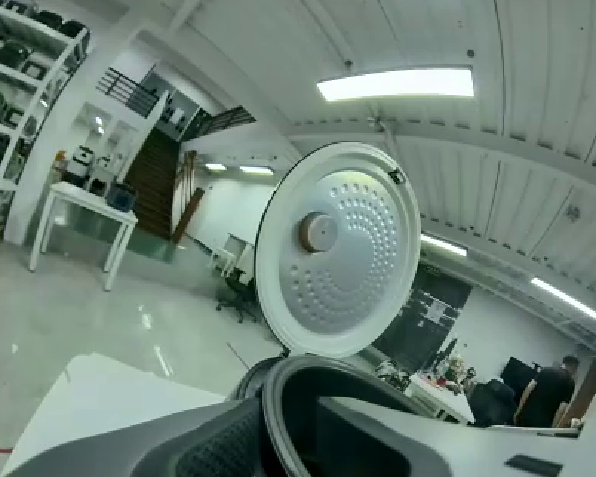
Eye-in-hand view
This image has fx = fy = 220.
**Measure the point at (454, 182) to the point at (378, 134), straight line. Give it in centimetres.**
Approximately 113.3 centimetres

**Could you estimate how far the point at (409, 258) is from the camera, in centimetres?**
Approximately 32.9 centimetres

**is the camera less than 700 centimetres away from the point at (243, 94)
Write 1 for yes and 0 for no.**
1

